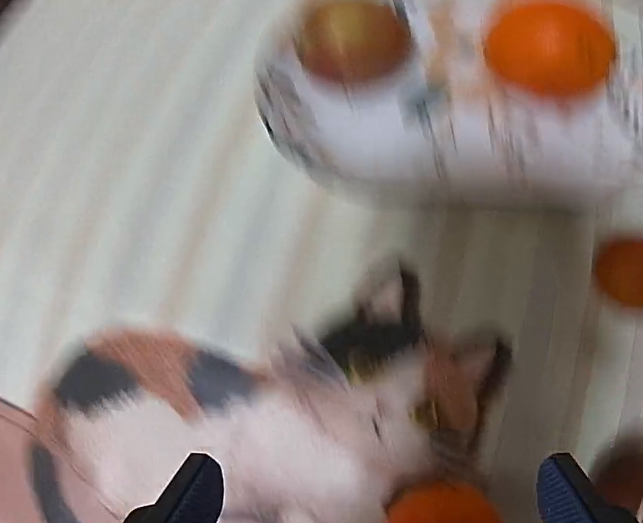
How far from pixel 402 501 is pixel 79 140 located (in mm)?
317

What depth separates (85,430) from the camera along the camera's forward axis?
0.802 ft

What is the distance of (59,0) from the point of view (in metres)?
0.36

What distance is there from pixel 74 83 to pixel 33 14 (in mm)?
147

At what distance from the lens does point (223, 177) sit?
0.28 m

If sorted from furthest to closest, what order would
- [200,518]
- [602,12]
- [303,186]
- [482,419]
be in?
[602,12], [303,186], [482,419], [200,518]

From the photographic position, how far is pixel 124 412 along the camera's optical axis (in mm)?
246

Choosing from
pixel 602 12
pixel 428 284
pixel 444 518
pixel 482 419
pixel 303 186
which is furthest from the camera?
pixel 602 12

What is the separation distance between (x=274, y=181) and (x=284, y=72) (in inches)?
2.72

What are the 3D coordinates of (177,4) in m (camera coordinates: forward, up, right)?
(0.335, 0.216, -0.123)

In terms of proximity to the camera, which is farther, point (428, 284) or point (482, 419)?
point (428, 284)

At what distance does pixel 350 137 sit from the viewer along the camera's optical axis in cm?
27.6

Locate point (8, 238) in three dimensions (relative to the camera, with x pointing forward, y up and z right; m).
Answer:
(0.286, 0.025, -0.228)

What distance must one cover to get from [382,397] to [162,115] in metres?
0.23

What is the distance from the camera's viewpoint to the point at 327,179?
0.28 metres

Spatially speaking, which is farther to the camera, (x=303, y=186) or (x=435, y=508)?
(x=303, y=186)

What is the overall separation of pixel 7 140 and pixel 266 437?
1.021ft

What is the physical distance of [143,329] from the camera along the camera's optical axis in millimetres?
260

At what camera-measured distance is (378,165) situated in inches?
10.59

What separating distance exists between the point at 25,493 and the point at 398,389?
0.25 meters

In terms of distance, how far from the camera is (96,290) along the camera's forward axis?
0.882 ft

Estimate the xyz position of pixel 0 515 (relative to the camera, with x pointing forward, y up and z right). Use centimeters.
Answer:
(23.0, -15.9, -22.9)

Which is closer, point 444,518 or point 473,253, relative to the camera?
point 444,518
